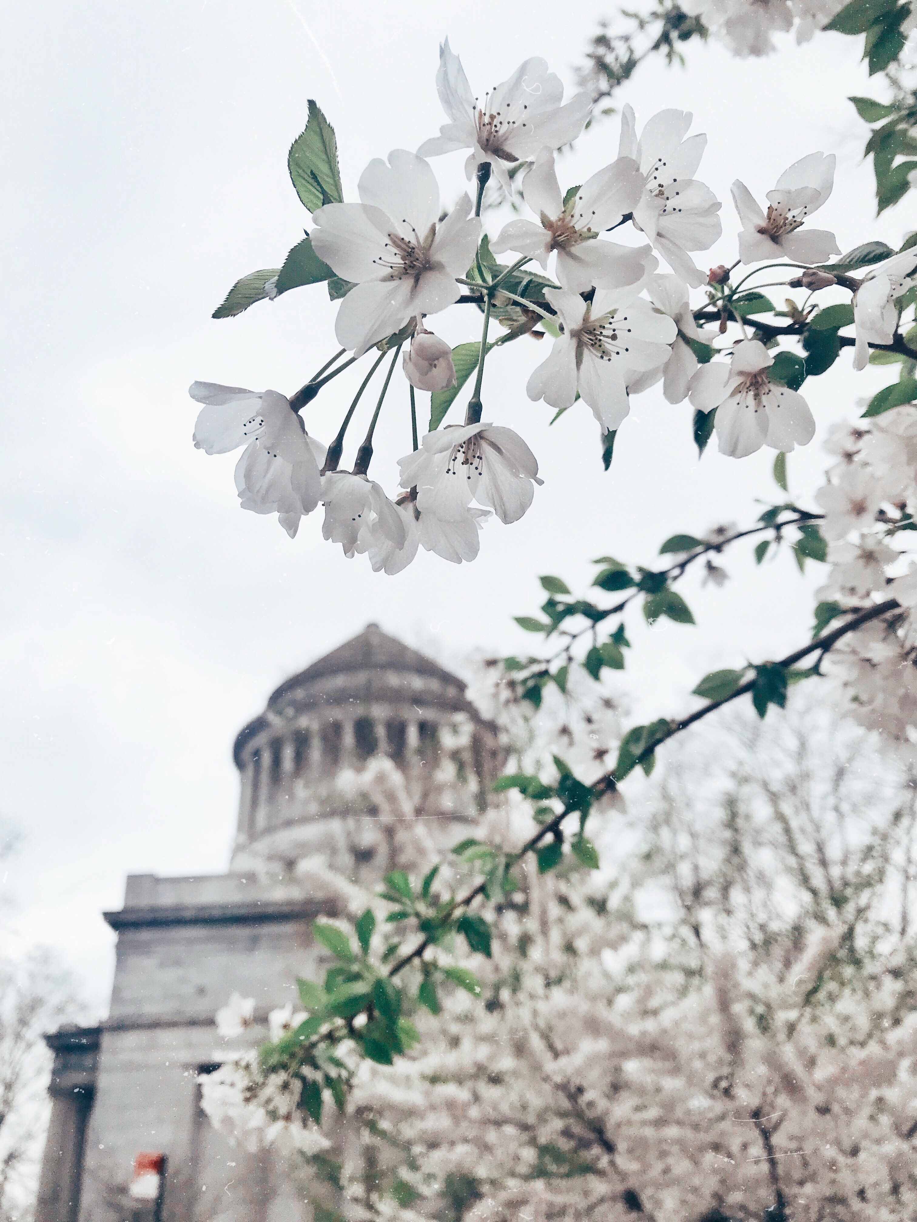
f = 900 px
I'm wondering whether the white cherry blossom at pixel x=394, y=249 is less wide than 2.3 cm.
no
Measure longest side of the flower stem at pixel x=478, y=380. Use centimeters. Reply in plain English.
The longest side of the flower stem at pixel x=478, y=380 is approximately 2.9 cm.
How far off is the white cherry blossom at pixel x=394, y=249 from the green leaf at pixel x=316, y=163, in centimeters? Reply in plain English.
Between the green leaf at pixel x=316, y=163 and the white cherry blossom at pixel x=394, y=249, the distance is 3.3 cm.
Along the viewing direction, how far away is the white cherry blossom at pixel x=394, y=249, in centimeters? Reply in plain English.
Looking through the camera, the white cherry blossom at pixel x=394, y=249 is about 16.9 cm away.
